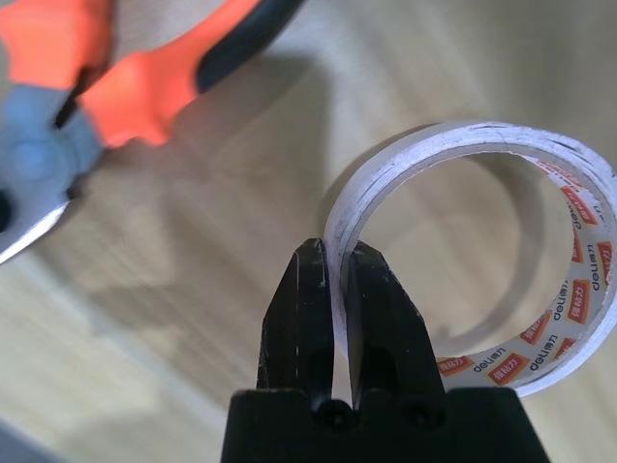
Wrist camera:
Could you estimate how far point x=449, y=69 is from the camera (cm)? 11.7cm
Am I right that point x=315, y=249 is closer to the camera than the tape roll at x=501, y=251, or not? yes
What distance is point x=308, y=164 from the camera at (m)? 0.118m
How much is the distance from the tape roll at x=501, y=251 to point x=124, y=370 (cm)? 13.5cm
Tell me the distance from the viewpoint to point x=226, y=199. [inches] 4.6in
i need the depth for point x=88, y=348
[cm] 12.2cm
